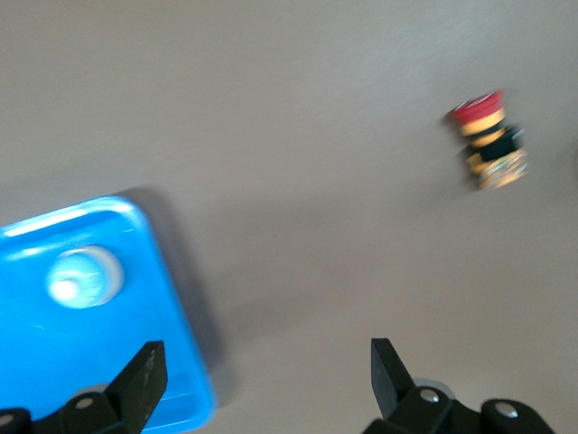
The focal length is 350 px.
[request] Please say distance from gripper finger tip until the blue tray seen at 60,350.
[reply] 35.2 centimeters
